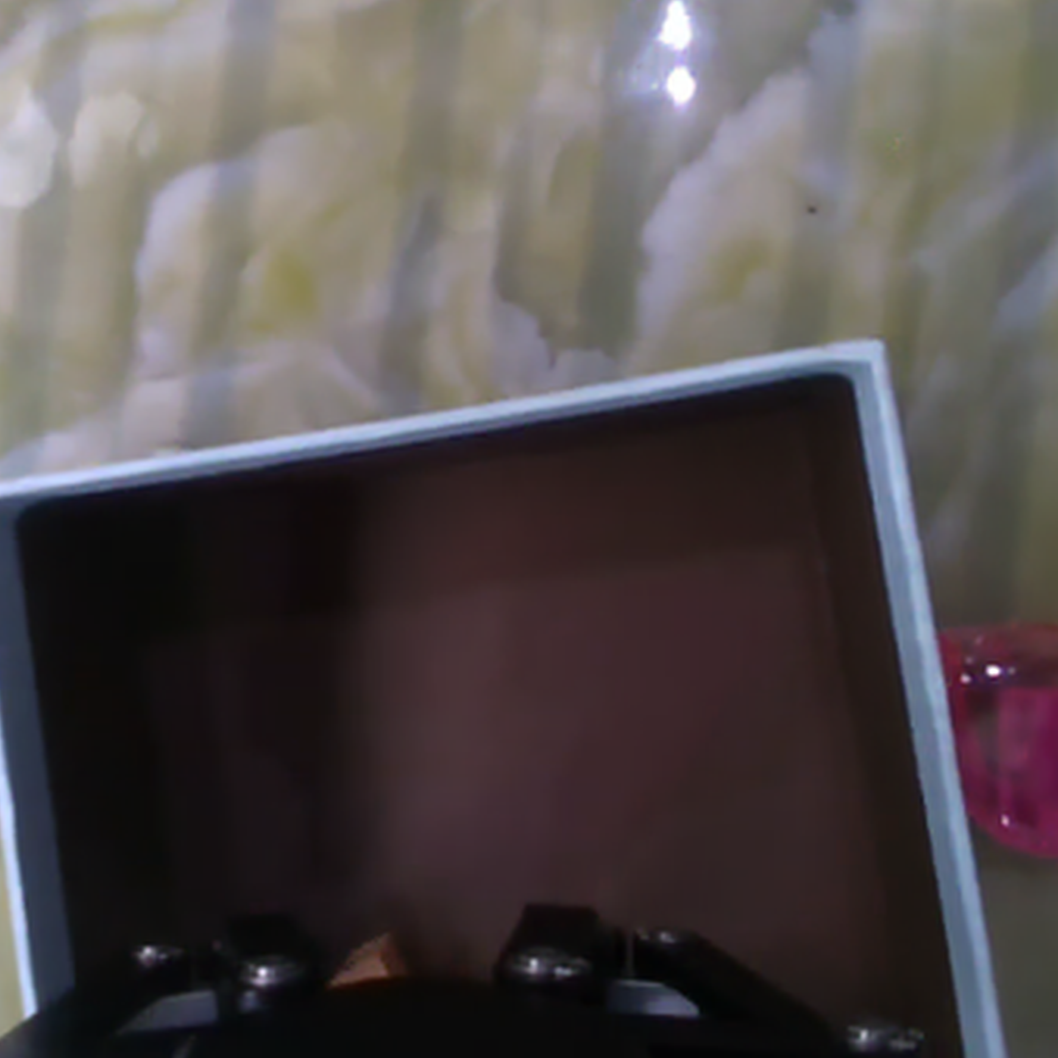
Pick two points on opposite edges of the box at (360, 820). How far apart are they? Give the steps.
Real size: about 14.2 cm
Opposite edges: (13, 878), (943, 724)
Size in the image = sqrt((943 - 13)^2 + (878 - 724)^2) = 943 px
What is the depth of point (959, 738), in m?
0.26
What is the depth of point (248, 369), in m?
0.29
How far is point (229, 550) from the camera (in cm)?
29.1
